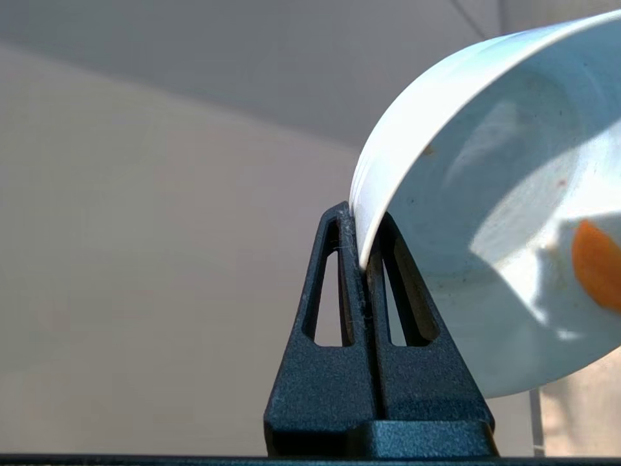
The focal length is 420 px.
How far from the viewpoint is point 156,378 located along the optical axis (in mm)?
149

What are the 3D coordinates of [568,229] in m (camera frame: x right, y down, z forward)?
(0.103, -0.001, 0.166)

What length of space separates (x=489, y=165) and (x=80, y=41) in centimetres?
14.9

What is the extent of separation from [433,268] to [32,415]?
0.489 ft

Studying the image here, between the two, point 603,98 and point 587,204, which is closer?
point 603,98

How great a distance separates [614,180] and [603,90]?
37mm

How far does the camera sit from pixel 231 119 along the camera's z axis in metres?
0.187

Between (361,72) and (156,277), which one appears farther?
(361,72)

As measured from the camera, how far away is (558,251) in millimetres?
169

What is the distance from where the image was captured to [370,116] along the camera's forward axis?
0.922ft

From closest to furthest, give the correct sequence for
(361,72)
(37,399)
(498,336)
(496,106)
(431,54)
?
1. (37,399)
2. (496,106)
3. (498,336)
4. (361,72)
5. (431,54)

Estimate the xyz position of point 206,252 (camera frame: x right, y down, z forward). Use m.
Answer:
(-0.042, 0.008, 0.170)

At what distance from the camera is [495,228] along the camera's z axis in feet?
0.568

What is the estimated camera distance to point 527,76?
13.4cm

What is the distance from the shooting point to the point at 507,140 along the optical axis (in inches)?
6.00

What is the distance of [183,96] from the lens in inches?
6.65

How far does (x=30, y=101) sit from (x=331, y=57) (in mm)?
171

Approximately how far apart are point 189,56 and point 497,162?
12.9 cm

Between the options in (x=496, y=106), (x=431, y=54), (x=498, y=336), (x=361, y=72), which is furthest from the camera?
(x=431, y=54)

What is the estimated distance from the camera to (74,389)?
12.8cm

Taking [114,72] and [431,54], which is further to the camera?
[431,54]

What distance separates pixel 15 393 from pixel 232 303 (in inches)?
3.13

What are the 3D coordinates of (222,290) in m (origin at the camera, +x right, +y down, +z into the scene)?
(-0.036, 0.024, 0.174)
